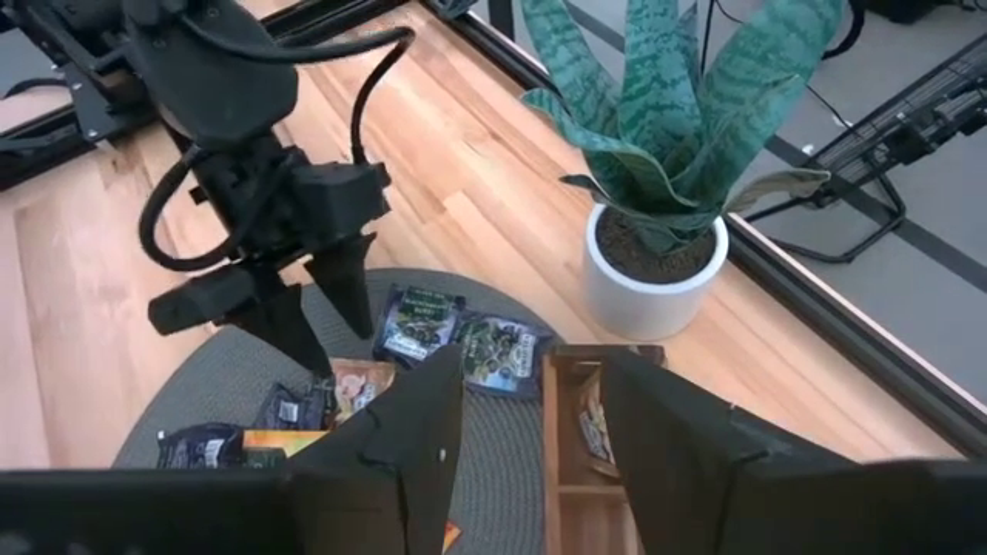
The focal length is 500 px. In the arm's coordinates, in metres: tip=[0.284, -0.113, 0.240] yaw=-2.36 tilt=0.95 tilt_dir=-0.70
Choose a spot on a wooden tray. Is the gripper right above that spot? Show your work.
Wooden tray: at (591, 526)
Where the gripper would land: (552, 513)
Offset right in the picture ≈ 0.023 m
Offset up in the picture ≈ -0.002 m
Picture right, in the arm's axes = (cos(yaw), sin(yaw)) = (cos(-2.36), sin(-2.36)) = (-0.710, -0.704)
Picture up, in the arm's axes = (-sin(yaw), cos(yaw)) = (0.704, -0.710)
Move = offset right * picture right + offset up * picture up = 0.023 * (-0.710, -0.704) + (-0.002) * (0.704, -0.710) = (-0.018, -0.015) m
Target = tip + move = (0.284, -0.113) + (-0.018, -0.015) = (0.266, -0.128) m
Length of the move = sqrt((-0.018)^2 + (-0.015)^2) = 0.023 m
Lined up (within 0.02 m)? 0.023 >= 0.02, so no
